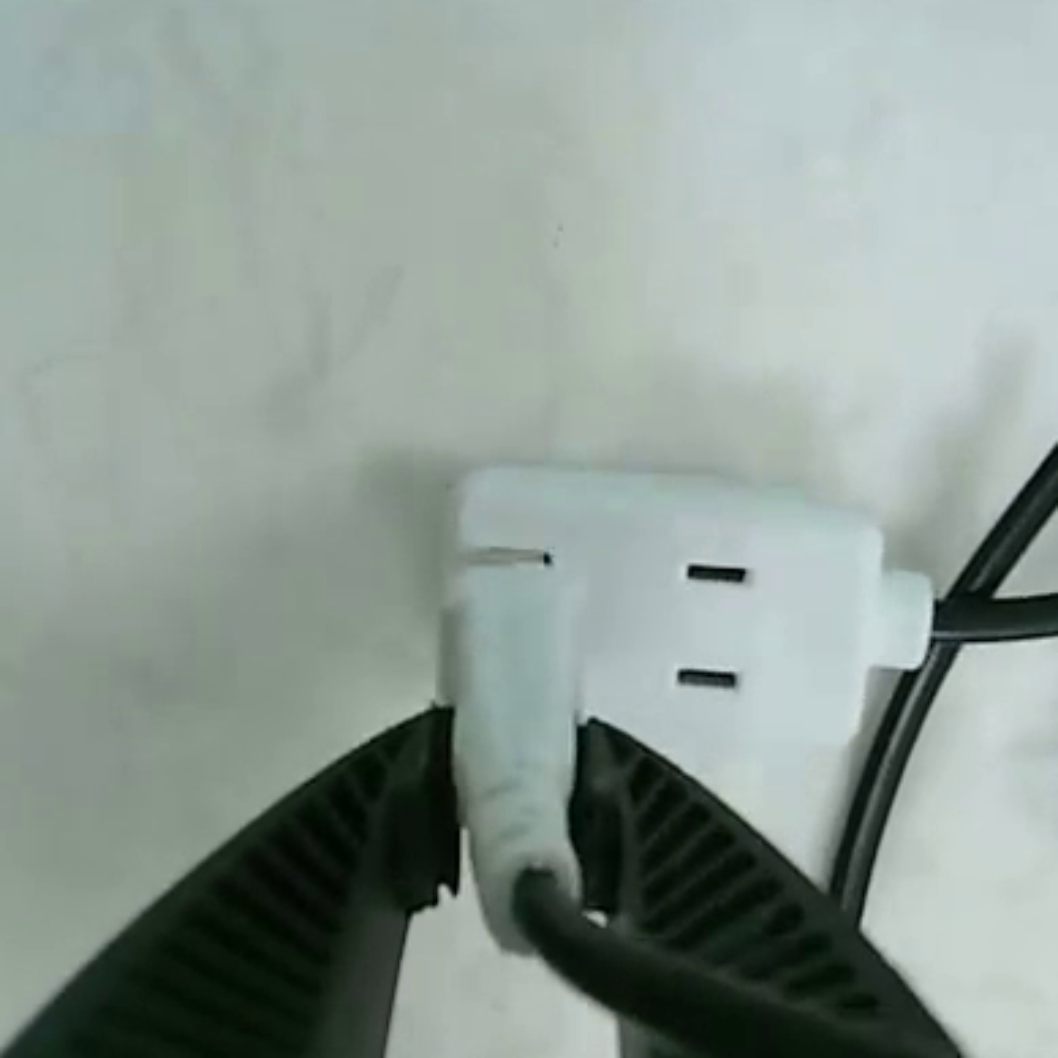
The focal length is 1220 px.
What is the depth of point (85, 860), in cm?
15.9
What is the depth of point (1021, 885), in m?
0.16
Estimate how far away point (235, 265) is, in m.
0.14
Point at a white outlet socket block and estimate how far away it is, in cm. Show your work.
Position in the image: (741, 610)
Endpoints: (512, 465), (860, 712)
Apparent span = √((860 − 512)² + (712 − 465)²) = 427 px
True span ≈ 5.2 cm
Distance from the camera = focal length × true span ÷ apparent span = 1220 × 5.2 ÷ 427 = 14.9 cm
